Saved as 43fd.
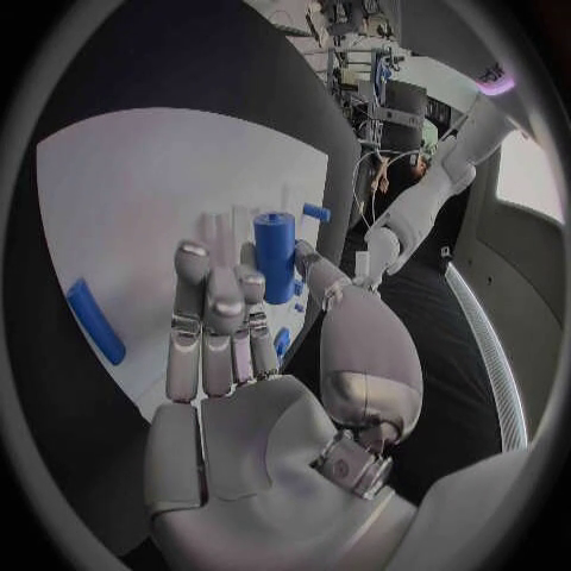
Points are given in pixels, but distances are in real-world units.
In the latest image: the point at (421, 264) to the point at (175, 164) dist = 332 cm
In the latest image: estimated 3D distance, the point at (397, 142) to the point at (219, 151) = 138 cm
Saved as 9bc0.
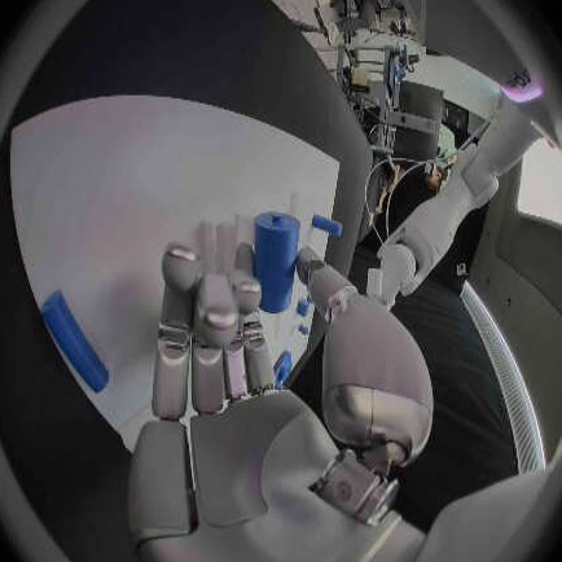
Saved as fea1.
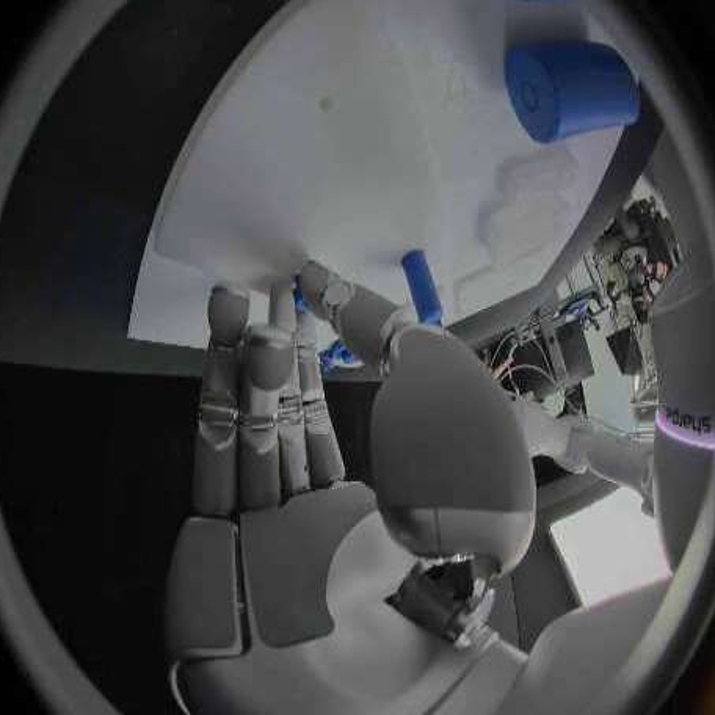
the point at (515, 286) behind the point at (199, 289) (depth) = 15 cm
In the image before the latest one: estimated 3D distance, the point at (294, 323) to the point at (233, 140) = 27 cm
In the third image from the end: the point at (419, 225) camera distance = 28 cm
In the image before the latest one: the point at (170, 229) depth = 10 cm
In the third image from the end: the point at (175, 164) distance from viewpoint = 8 cm
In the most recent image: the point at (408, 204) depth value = 10 cm
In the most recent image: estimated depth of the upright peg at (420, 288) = 12 cm
